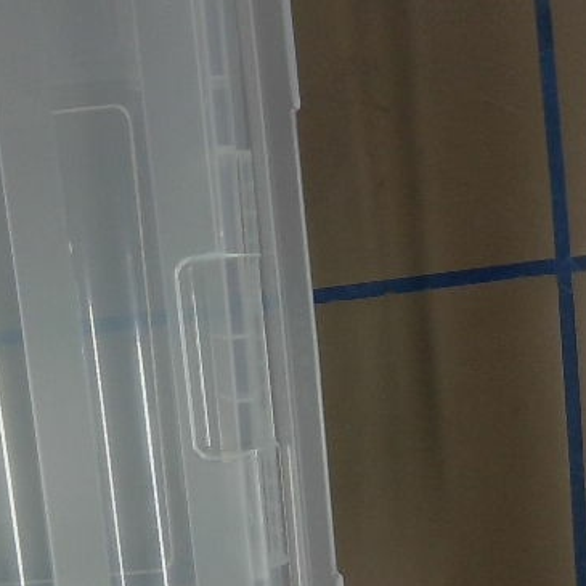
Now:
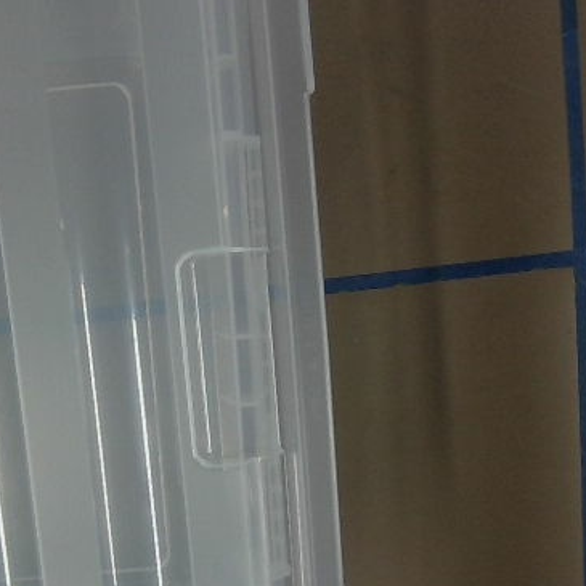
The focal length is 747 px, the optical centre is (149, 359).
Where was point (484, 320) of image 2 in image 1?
[472, 326]
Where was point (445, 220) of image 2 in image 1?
[432, 232]
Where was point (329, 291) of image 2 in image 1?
[320, 300]
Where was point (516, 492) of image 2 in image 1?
[508, 491]
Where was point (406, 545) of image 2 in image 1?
[404, 544]
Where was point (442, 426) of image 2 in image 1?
[435, 429]
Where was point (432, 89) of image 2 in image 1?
[416, 108]
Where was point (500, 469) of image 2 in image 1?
[492, 470]
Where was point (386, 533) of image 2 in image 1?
[383, 534]
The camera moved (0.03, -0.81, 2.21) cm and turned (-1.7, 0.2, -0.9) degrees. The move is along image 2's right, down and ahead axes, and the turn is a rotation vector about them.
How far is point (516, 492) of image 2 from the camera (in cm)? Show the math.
Same point in image 1: (508, 491)
Lens distortion: small
With the camera's turn undone = (508, 491) rotated by (1.7, -0.2, 0.9) degrees = (501, 474)
Shift in y = 474 - 492 = -18 px
Pixels from centre = 474 - 359 = 115 px
Depth = (focal length · move down - pixels from centre · move ahead) / shift = (747 · (-0.81) - 115 · 2.21) / (-18) = (-605.07 - 254.15) / (-18) = -859.22 / (-18) = 47.7 cm
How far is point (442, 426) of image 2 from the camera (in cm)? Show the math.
Same point in image 1: (435, 429)
Lens distortion: small
With the camera's turn undone = (435, 429) rotated by (1.7, -0.2, 0.9) degrees = (430, 411)
Shift in y = 411 - 426 = -15 px
Pixels from centre = 411 - 359 = 52 px
Depth = (focal length · move down - pixels from centre · move ahead) / shift = (747 · (-0.81) - 52 · 2.21) / (-15) = (-605.07 - 114.92) / (-15) = -719.99 / (-15) = 48.0 cm
